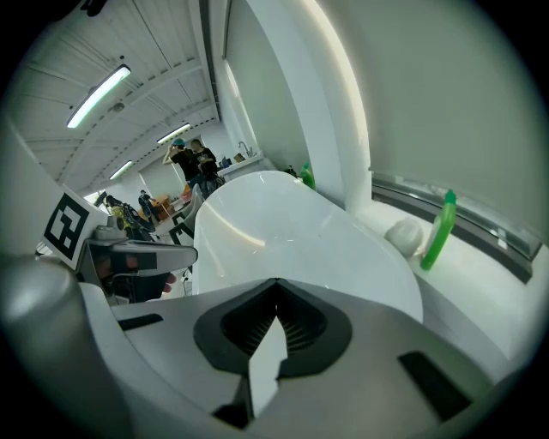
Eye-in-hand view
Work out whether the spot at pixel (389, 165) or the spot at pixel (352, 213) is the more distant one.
The spot at pixel (352, 213).

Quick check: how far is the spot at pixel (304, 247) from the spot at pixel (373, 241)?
50.5 centimeters.

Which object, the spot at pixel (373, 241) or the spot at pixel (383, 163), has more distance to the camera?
The spot at pixel (383, 163).

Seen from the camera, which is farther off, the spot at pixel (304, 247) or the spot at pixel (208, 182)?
The spot at pixel (208, 182).

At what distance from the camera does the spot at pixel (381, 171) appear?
41.4 centimeters.

